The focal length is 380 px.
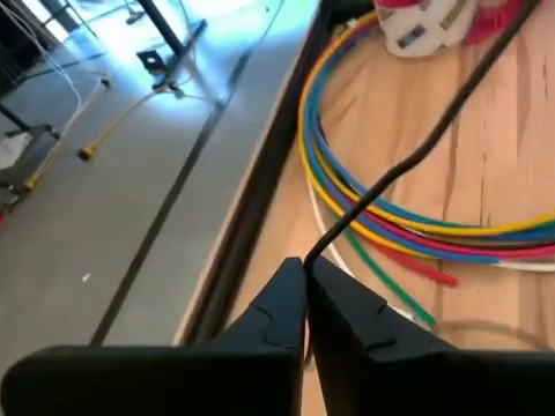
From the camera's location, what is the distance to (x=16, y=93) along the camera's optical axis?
12.600 feet

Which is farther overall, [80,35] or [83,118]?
[80,35]

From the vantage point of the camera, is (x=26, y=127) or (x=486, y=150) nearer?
(x=486, y=150)

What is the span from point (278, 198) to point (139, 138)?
2.138 metres

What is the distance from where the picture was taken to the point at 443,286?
9.40 inches

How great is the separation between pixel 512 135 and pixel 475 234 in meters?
0.095

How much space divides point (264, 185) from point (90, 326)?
147.0cm

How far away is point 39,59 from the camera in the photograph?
12.767ft

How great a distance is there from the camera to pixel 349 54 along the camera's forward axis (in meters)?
0.422

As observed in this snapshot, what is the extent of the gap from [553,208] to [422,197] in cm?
7.8

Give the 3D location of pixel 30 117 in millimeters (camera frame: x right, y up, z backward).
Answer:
(-2247, 825, -3279)

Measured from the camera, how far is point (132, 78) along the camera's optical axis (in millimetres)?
2869

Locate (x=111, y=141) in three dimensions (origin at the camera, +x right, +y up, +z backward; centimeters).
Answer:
(-108.3, 43.2, -238.2)

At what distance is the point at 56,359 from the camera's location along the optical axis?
34mm

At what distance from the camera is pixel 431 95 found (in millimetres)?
336

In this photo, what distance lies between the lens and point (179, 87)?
243.9 centimetres

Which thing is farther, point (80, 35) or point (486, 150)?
point (80, 35)

